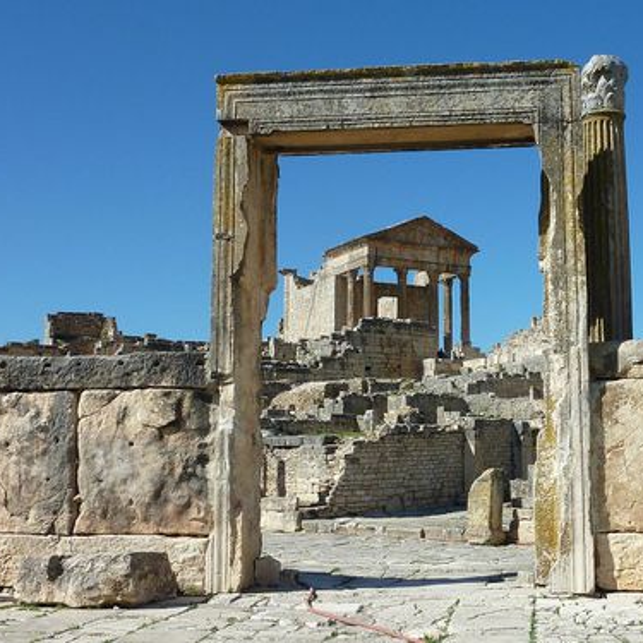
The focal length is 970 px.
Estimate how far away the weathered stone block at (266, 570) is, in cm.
818.8
